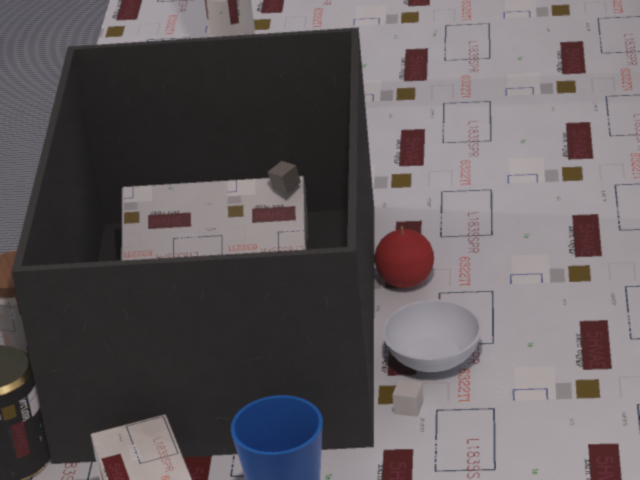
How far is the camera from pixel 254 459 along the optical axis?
1.760m

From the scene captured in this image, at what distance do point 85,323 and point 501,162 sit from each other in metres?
0.630

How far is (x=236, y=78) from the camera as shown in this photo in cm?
213.8

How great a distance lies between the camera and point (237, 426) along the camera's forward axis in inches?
70.62

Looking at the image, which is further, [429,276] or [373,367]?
[429,276]

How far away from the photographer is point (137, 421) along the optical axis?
189.3cm

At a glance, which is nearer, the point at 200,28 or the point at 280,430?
the point at 280,430

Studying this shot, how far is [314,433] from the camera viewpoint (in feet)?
5.924

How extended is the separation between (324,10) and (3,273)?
2.548ft

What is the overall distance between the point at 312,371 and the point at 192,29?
2.794 ft

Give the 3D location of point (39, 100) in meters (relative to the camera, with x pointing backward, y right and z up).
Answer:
(-4.321, -0.585, 0.291)

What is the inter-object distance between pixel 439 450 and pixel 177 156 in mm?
488

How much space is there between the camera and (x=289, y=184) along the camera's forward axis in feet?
6.912

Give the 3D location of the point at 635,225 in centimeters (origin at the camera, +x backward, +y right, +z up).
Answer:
(-216.1, 32.9, 1.5)

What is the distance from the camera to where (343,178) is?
220.5 centimetres

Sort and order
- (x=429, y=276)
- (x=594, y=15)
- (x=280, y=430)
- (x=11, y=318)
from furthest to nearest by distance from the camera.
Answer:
(x=594, y=15) > (x=429, y=276) > (x=11, y=318) > (x=280, y=430)

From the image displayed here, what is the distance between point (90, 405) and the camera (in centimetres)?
188.3
